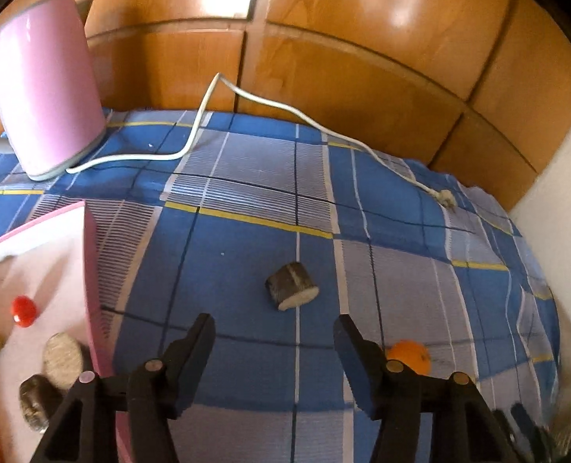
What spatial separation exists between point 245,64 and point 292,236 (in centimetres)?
28.1

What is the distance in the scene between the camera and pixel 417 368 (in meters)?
0.134

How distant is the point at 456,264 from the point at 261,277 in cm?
26.1

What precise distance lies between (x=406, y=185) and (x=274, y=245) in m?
0.208

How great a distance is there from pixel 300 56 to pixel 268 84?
6.9cm

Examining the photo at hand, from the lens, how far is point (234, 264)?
18.8cm

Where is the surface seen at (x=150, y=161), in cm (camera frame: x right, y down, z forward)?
(-15.1, -8.3, 23.5)

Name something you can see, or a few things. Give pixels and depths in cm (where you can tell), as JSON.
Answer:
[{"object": "pink kettle", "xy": [48, 91]}, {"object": "dark half fruit", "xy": [292, 286], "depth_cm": 16.0}, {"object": "pink box", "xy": [91, 279], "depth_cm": 12.8}, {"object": "orange", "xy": [411, 356], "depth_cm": 14.1}]

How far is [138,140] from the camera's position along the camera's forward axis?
0.854 feet

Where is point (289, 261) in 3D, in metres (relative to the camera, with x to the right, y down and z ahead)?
(0.003, 0.025, 0.204)

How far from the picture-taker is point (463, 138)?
361 millimetres

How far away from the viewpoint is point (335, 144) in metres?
0.322

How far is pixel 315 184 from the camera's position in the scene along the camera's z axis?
27.8 cm

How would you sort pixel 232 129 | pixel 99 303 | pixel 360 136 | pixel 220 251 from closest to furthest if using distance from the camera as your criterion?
pixel 99 303
pixel 220 251
pixel 232 129
pixel 360 136

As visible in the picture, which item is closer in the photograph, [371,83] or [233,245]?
[233,245]

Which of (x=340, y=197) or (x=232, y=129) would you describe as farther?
(x=232, y=129)

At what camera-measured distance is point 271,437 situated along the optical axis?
111 millimetres

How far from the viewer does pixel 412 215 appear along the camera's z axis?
28.3 centimetres
